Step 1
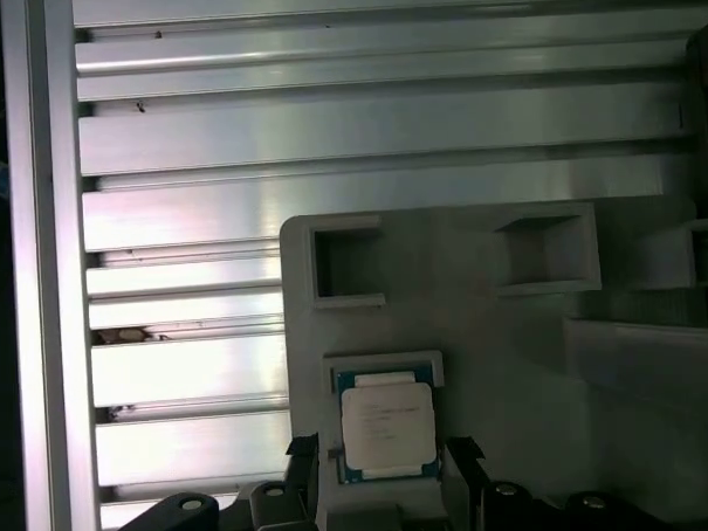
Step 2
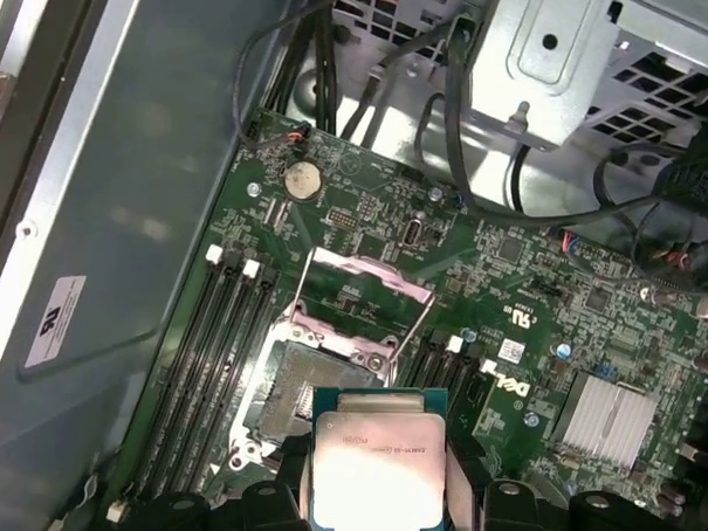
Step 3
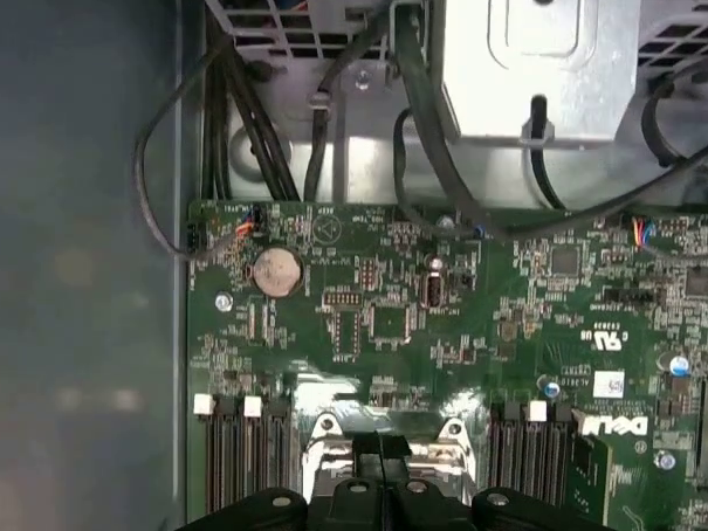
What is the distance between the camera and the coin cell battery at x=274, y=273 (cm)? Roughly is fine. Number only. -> 20
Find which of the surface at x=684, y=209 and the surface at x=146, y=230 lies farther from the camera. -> surface at x=684, y=209
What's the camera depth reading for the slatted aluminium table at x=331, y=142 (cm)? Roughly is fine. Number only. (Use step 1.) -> 24
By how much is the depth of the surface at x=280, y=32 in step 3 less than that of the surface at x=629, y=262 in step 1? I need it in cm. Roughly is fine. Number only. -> 5
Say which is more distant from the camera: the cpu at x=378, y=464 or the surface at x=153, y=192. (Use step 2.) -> surface at x=153, y=192
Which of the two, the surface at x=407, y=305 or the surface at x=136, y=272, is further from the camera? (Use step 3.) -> surface at x=407, y=305
